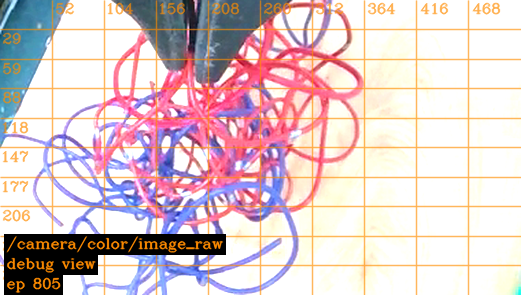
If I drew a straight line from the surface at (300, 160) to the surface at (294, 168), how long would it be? 0.4 cm
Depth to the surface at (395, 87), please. 27.1 cm
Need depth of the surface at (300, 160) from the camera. 26.4 cm
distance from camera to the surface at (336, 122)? 26.7 cm
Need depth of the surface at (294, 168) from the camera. 26.3 cm
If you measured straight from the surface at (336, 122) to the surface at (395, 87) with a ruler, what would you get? 3.1 cm
